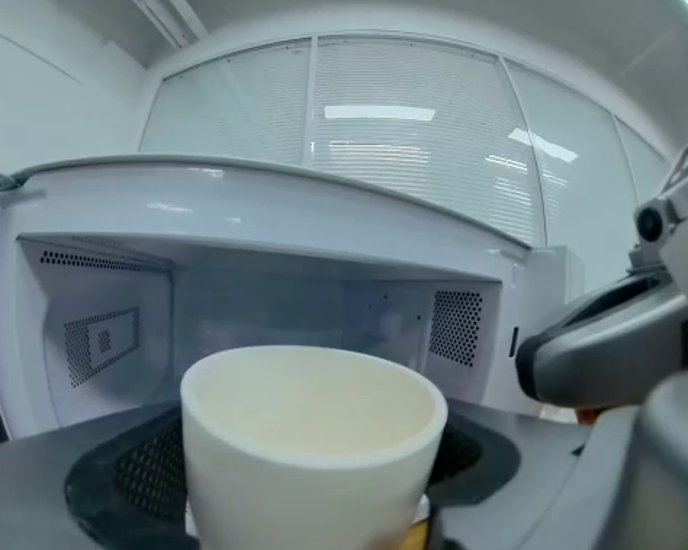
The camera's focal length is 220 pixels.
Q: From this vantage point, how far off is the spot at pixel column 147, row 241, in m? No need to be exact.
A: Close to 0.07 metres.
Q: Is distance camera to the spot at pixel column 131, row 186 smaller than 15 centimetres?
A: yes
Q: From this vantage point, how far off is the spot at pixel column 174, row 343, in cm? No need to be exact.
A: 27 centimetres.
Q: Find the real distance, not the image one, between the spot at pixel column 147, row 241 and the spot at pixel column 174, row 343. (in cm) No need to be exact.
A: My estimate is 30 centimetres.
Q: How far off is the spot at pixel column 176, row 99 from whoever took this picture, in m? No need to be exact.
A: The spot at pixel column 176, row 99 sits about 0.98 metres away.
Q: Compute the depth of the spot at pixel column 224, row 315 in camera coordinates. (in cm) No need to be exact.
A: Estimated at 31 centimetres.
